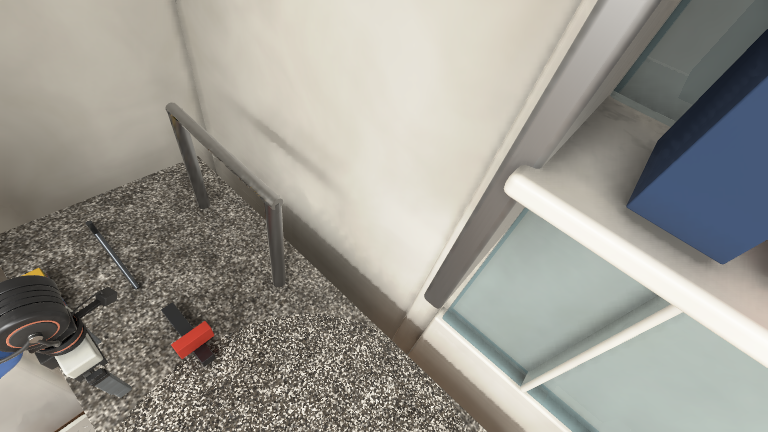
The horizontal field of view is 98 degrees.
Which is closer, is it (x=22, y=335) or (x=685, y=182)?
(x=685, y=182)

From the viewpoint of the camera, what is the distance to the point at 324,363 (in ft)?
3.366

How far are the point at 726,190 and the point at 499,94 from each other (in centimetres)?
48.8

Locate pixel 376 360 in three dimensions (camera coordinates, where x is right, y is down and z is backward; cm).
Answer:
(-2.4, 45.5, -106.1)

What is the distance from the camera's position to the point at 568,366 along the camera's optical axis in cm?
85.7

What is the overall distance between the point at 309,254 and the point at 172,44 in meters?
1.137

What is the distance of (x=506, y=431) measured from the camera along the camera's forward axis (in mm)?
1234

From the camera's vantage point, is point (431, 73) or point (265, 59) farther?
point (265, 59)

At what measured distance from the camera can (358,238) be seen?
1.366 metres

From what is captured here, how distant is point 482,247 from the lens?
1.547ft

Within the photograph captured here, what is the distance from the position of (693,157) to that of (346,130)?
0.916 metres

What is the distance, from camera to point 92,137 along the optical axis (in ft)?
4.807

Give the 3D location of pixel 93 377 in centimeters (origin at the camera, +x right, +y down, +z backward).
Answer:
(-51.5, 28.6, -59.7)

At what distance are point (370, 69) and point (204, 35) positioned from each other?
2.994 feet

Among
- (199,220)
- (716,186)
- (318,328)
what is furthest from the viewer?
(199,220)

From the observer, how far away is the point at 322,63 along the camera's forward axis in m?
1.001

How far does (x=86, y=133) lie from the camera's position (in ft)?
4.720

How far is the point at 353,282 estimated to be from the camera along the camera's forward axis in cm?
159.7

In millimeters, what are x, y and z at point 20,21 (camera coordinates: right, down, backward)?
(-1190, -637, -1103)

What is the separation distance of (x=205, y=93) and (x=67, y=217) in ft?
2.608

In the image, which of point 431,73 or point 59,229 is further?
point 59,229

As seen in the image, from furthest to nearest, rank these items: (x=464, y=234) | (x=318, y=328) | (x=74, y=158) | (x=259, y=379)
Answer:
(x=74, y=158), (x=318, y=328), (x=259, y=379), (x=464, y=234)

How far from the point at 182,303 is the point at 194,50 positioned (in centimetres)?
111.7
